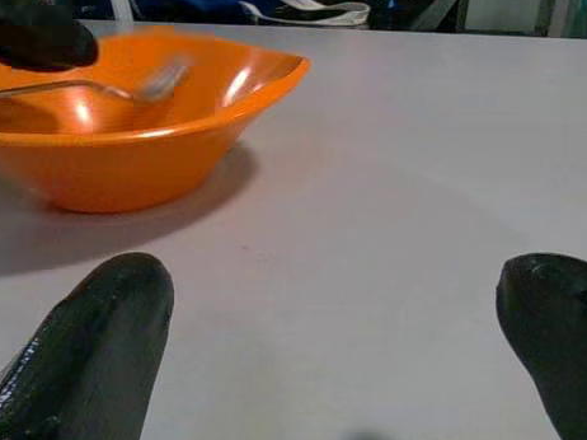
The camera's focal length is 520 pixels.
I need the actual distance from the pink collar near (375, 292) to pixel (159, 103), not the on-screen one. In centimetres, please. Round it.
I can't answer that: there isn't a pink collar in the photo.
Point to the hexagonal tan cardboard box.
I don't see the hexagonal tan cardboard box anywhere in the frame.
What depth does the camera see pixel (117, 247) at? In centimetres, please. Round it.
22 cm
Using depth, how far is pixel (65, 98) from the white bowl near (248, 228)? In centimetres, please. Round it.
There isn't a white bowl in this view.
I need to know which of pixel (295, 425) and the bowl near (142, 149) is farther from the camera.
the bowl near (142, 149)
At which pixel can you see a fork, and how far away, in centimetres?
(160, 82), 32 cm
